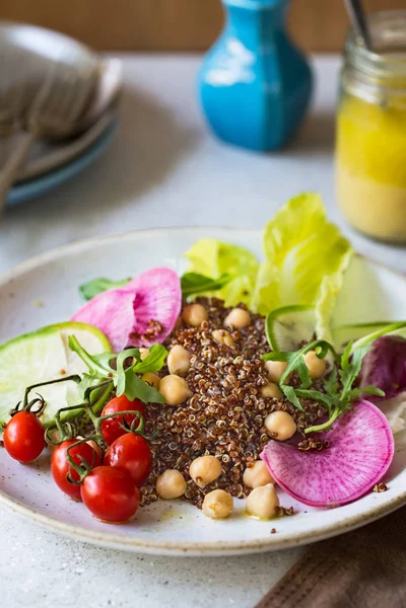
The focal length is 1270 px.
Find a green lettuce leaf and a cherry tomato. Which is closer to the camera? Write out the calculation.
Green lettuce leaf: pixel (301, 260), depth ≈ 71.8 cm
Cherry tomato: pixel (110, 495), depth ≈ 56.6 cm
Depths: 56.6 < 71.8
Closer: cherry tomato
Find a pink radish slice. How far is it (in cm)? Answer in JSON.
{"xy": [336, 461], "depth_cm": 60.2}
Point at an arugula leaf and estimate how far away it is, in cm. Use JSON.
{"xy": [331, 383], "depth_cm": 62.8}
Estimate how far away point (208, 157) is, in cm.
95.1
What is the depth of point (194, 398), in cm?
61.6
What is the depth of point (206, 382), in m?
0.622
